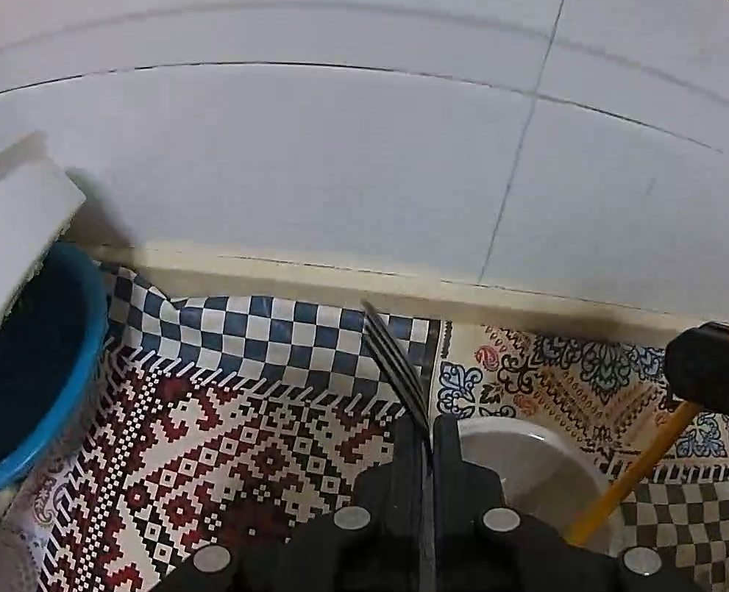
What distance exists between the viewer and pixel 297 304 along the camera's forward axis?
286 mm

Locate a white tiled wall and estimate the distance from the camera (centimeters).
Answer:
(319, 137), 22.0 centimeters

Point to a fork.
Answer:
[396,358]

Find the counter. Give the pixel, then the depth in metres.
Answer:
(253, 432), 0.249 metres

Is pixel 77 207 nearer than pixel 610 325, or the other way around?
pixel 77 207

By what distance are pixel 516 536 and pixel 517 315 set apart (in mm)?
220

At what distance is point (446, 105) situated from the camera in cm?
19.8

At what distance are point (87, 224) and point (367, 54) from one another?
0.750 feet

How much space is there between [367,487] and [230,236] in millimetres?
217

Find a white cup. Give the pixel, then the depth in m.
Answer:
(532, 461), 0.156 m

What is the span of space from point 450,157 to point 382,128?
1.48 inches

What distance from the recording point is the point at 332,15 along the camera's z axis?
0.173 m

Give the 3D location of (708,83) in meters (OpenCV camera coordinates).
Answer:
(0.163, -0.109, 0.155)

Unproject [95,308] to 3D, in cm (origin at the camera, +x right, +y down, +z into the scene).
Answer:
(-16.0, 0.5, 23.4)

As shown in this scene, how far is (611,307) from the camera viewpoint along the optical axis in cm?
27.2

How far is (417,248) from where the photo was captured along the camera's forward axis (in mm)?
265

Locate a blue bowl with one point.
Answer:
(40,380)

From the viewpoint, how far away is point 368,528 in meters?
0.075

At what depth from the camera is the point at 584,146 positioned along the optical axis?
19.9 cm

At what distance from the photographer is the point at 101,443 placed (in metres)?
0.234

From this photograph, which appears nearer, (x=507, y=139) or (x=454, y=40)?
(x=454, y=40)

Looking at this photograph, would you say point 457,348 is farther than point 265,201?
Yes
